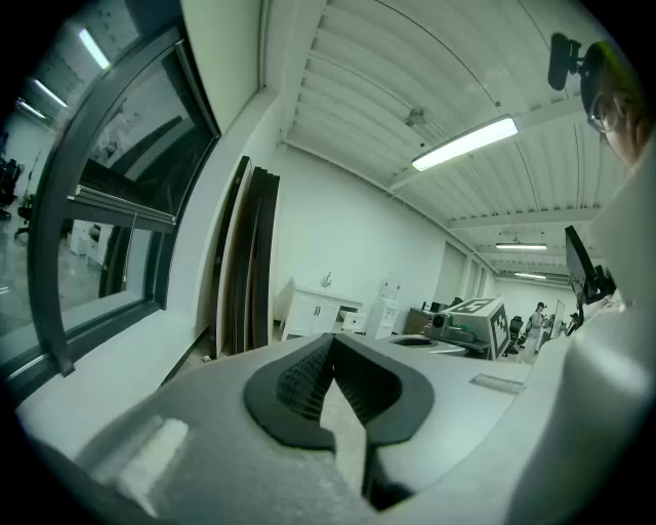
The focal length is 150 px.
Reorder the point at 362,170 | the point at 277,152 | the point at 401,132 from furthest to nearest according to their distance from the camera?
the point at 362,170, the point at 277,152, the point at 401,132

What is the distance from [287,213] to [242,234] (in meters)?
1.062

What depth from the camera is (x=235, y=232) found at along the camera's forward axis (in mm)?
1172

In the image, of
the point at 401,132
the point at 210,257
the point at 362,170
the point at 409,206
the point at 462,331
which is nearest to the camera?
the point at 462,331

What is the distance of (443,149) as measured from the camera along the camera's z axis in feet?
3.680

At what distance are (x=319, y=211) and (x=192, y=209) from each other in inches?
65.66

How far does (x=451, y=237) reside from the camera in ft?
11.207

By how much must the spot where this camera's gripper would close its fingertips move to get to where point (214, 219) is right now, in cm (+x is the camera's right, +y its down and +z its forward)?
(-88.2, -35.8, 88.4)

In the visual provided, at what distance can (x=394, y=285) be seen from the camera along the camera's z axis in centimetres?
239.7

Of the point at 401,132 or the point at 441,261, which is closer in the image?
the point at 401,132

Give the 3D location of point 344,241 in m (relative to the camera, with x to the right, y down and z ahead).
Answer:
(0.232, -0.295, 2.423)

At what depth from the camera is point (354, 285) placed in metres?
2.485

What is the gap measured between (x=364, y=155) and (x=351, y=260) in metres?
1.696

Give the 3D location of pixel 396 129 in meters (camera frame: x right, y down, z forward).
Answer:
(0.796, -1.579, 1.458)

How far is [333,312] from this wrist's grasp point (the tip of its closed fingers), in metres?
1.927

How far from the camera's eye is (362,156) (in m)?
2.142

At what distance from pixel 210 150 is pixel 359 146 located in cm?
191.5

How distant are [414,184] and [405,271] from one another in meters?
1.647

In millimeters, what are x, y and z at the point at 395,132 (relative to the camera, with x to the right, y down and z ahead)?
(801, -1576, 1509)

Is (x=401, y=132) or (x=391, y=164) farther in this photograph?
(x=391, y=164)

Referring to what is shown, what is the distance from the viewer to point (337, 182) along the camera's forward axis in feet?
7.781

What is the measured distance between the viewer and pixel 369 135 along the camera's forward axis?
1.702 m

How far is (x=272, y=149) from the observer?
5.856 ft

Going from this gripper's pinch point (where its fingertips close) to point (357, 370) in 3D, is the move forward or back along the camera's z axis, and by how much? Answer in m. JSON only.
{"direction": "back", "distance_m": 0.033}

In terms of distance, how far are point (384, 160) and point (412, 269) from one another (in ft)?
6.889

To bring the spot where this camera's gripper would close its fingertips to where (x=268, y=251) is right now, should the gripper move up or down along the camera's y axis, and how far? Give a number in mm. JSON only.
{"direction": "up", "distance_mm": 124}

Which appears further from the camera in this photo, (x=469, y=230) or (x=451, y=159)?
(x=469, y=230)
